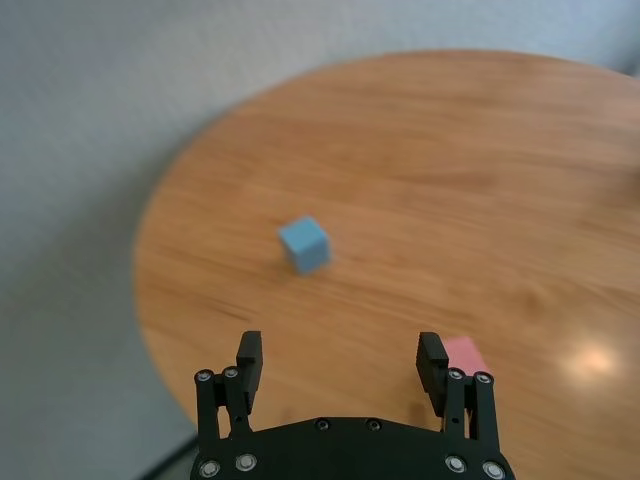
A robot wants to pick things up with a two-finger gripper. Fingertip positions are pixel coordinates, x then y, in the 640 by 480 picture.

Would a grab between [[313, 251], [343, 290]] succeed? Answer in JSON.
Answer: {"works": false, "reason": "finger_hits_object"}

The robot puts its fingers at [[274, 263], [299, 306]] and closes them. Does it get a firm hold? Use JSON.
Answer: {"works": false, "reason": "slips"}

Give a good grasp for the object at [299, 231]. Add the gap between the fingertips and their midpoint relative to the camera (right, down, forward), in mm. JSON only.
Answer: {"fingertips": [[278, 268], [332, 238]], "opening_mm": 53, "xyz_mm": [-8, 8, 332]}

